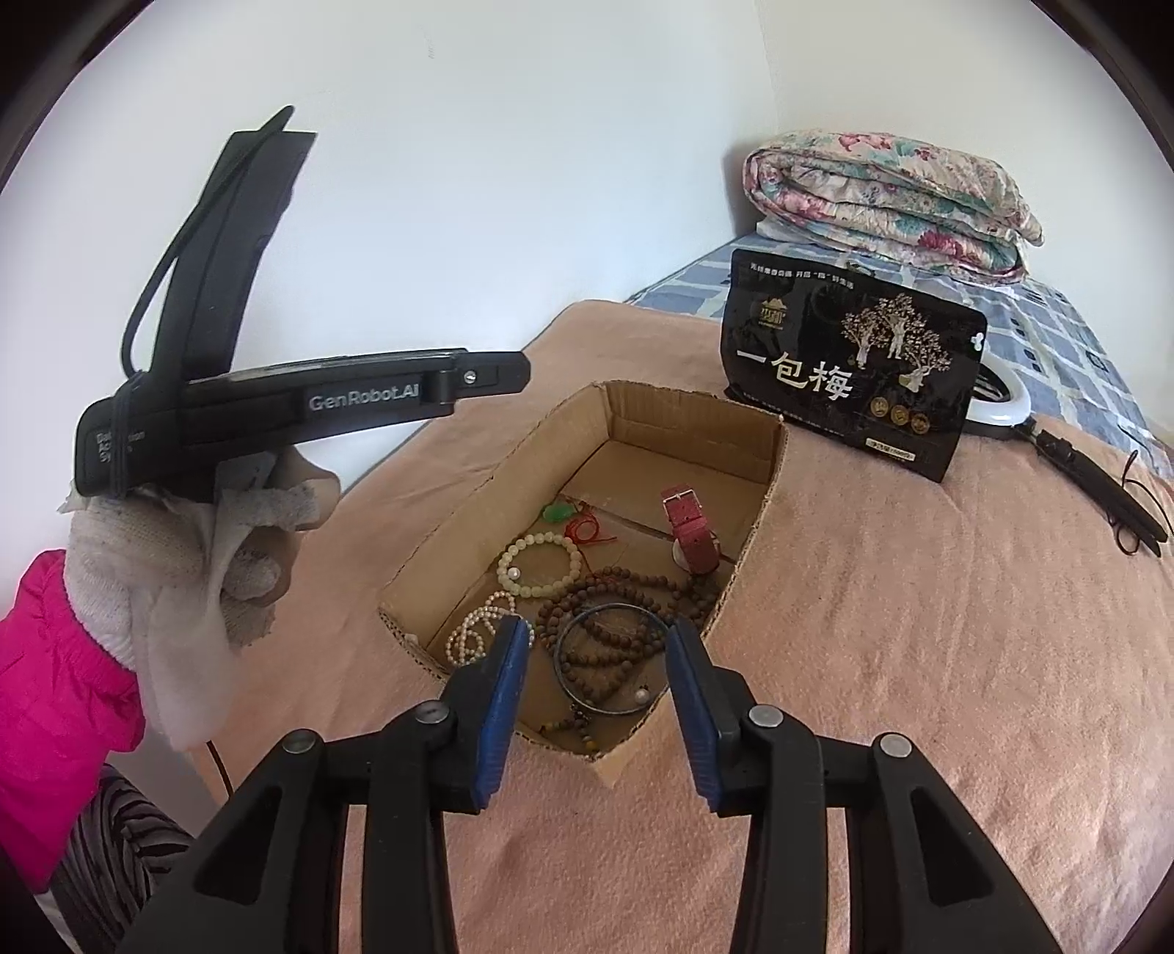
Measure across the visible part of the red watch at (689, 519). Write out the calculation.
Physical span ≈ 5.3 cm
Endpoints: (682, 485), (701, 574)
Span in the image = sqrt((701 - 682)^2 + (574 - 485)^2) = 91 px
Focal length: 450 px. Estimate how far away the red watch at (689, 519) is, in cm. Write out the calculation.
Distance = focal length * physical span / span in the image = 450 * 5.3 / 91 = 26.2 cm
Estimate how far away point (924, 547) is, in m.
0.267
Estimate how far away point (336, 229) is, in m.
0.329
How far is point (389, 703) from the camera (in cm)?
26.7
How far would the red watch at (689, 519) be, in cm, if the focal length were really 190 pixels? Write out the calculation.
Distance = focal length * physical span / span in the image = 190 * 5.3 / 91 = 11.1 cm
